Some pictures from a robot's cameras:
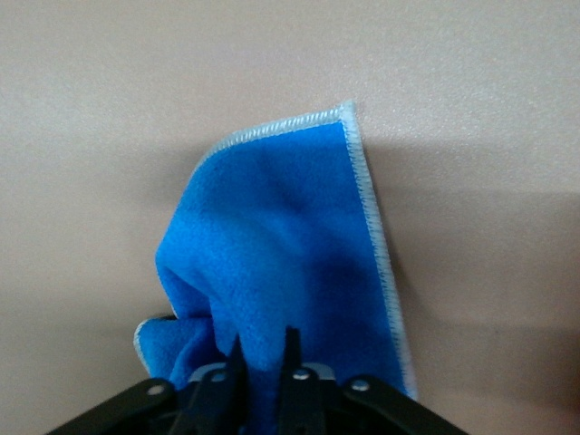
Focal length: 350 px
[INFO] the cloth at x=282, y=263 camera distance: 142mm.
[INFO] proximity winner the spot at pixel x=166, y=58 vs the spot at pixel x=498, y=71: The spot at pixel x=498, y=71.
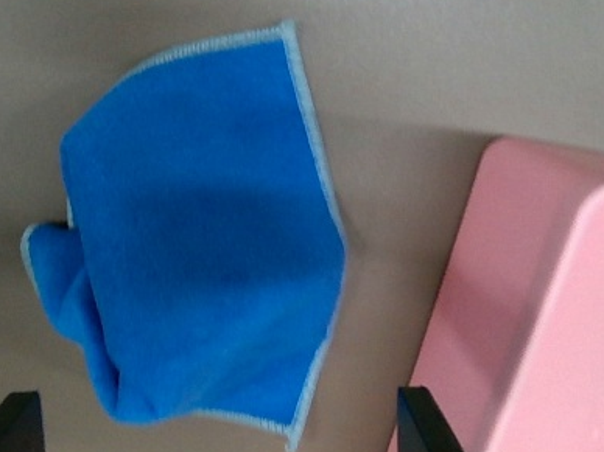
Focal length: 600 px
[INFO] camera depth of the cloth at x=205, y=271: 258mm.
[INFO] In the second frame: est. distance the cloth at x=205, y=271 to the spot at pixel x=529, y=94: 171mm.
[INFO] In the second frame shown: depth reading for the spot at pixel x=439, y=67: 276mm.
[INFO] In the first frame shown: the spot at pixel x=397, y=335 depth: 166mm.
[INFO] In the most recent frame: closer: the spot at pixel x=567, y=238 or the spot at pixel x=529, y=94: The spot at pixel x=567, y=238.
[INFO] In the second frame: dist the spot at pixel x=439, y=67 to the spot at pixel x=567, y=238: 112mm.
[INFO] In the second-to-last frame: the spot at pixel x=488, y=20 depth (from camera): 137mm.
